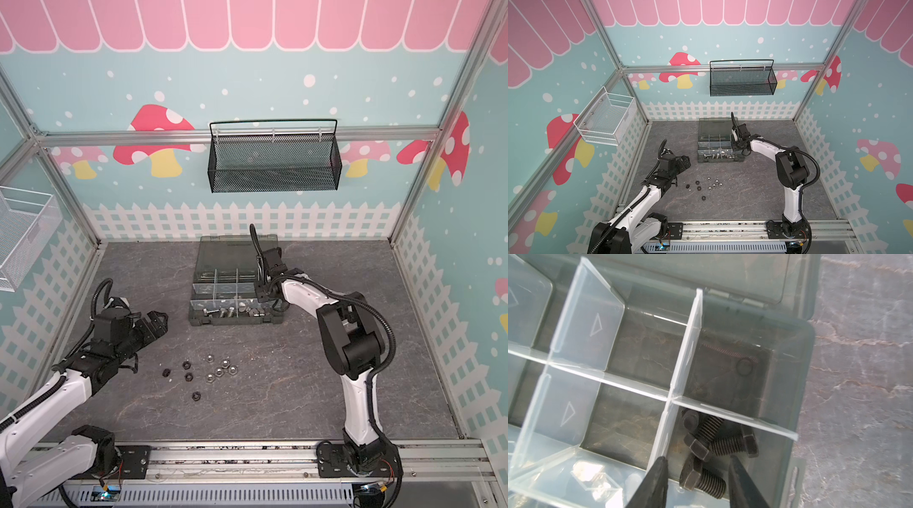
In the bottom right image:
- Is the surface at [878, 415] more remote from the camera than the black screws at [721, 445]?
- yes
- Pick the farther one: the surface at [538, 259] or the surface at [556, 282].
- the surface at [556, 282]
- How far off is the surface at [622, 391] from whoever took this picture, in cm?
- approximately 14.2cm
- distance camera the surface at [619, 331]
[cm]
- approximately 14.4cm
